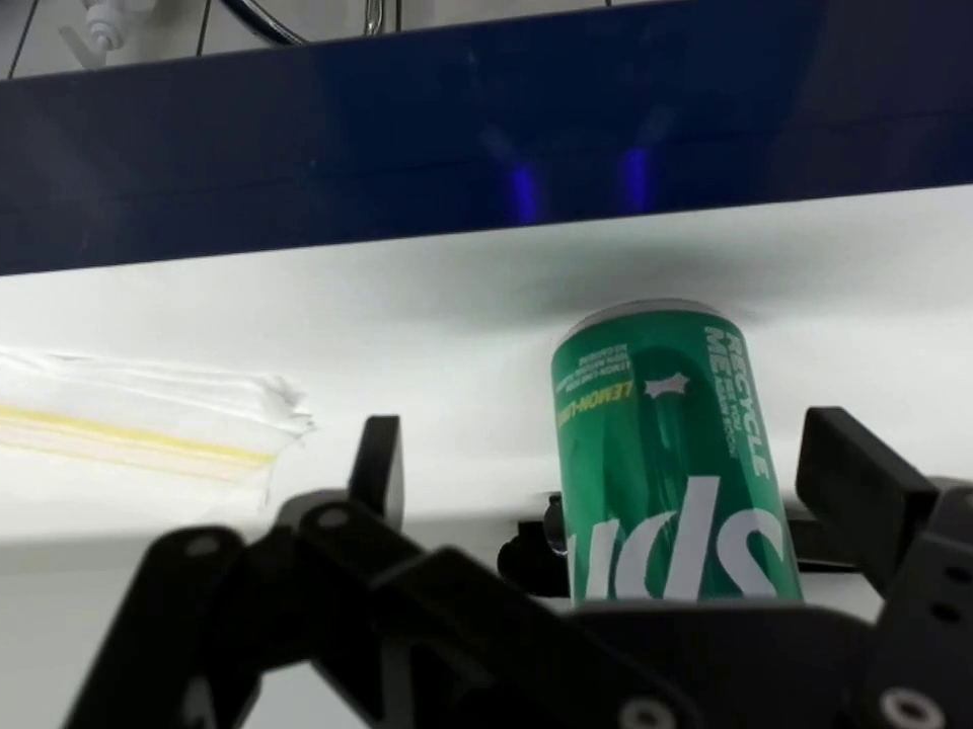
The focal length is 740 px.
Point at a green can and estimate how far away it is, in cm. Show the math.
Location: (673, 507)
Edge pixels: (562, 464), (767, 445)
Size in pixels = √((767 − 562)² + (464 − 445)²) = 206 px
Real size ≈ 5.3 cm
Depth = focal length × real size ÷ size in pixels = 740 × 5.3 ÷ 206 = 19.0 cm
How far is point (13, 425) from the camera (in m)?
0.27
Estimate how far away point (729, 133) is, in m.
0.18
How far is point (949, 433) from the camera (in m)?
0.31
